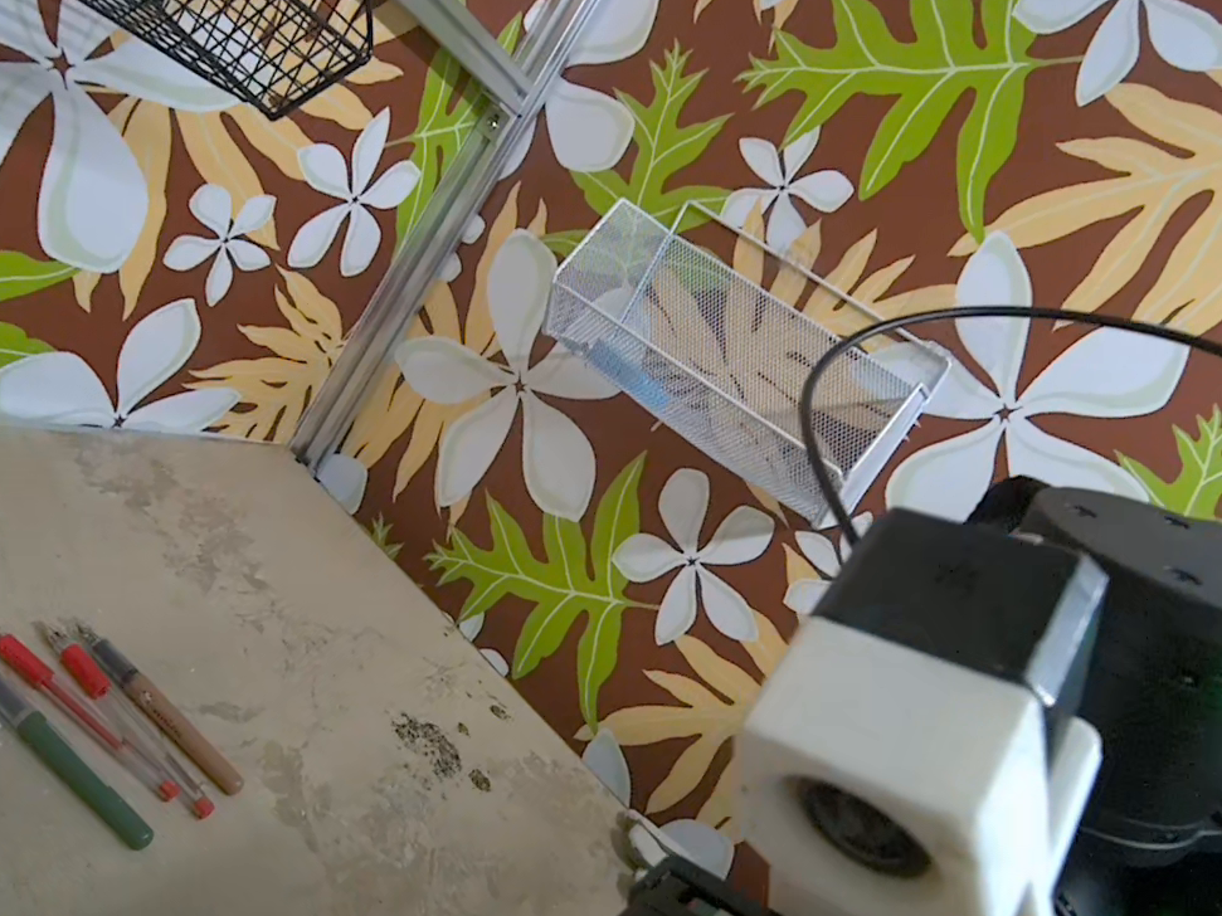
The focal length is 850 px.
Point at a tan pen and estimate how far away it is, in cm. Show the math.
Position in the image: (120, 667)
Opposite edges: (75, 624), (238, 790)
Size in pixels = √((238 − 75)² + (790 − 624)²) = 233 px
Physical size ≈ 12.6 cm
Depth = focal length × physical size / size in pixels = 850 × 12.6 / 233 = 46.0 cm
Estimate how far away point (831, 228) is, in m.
0.691
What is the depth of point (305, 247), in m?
0.734
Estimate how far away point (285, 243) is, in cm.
71.5
